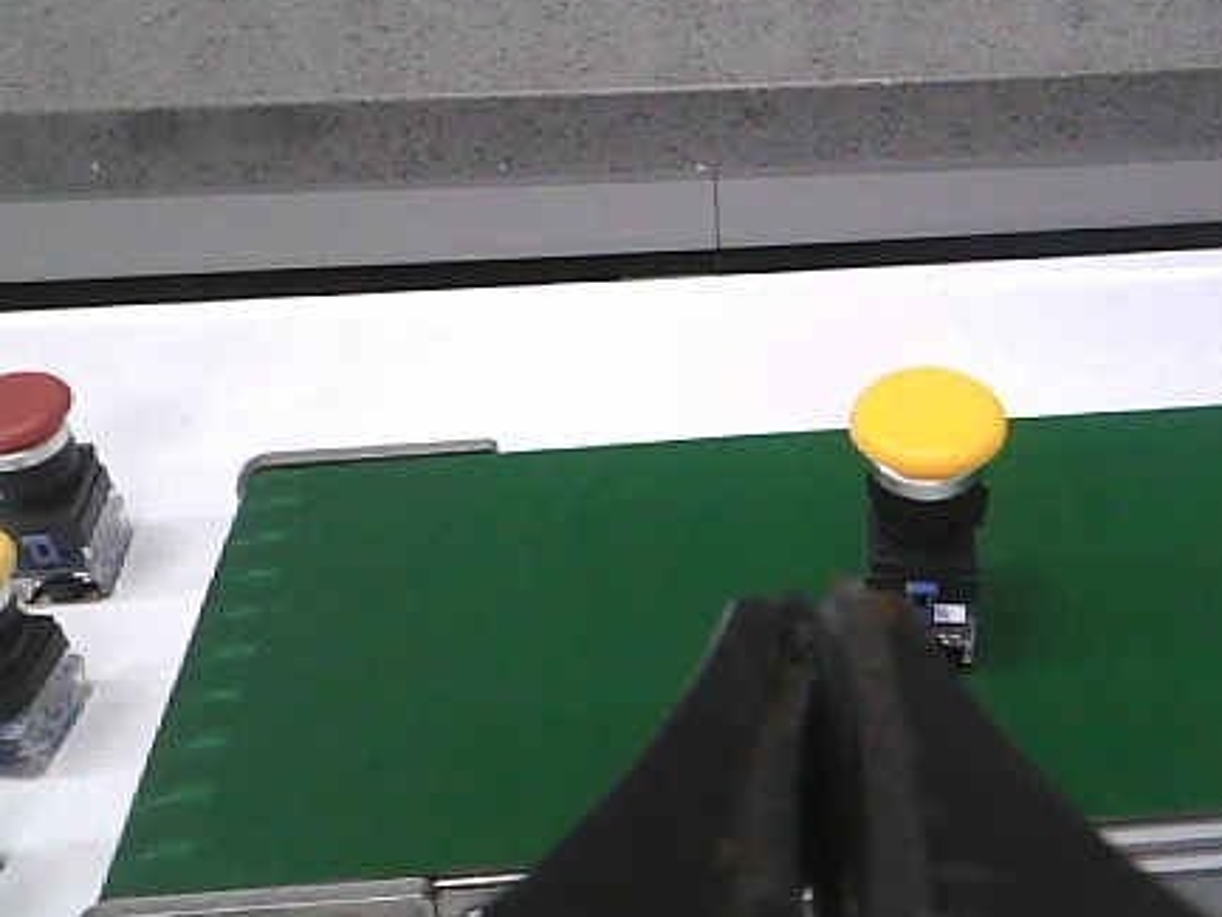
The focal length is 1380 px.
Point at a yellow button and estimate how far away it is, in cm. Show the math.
Pixel: (929, 418)
Edge pixels: (850, 423), (1006, 423)
Apparent size = 1006 - 850 = 156 px
Physical size: about 3.8 cm
Distance from the camera = focal length * physical size / apparent size = 1380 * 3.8 / 156 = 33.6 cm
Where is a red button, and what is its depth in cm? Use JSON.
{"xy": [7, 416], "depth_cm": 44.3}
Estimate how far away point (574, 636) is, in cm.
37.9
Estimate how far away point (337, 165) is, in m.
0.59
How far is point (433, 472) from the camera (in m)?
0.43
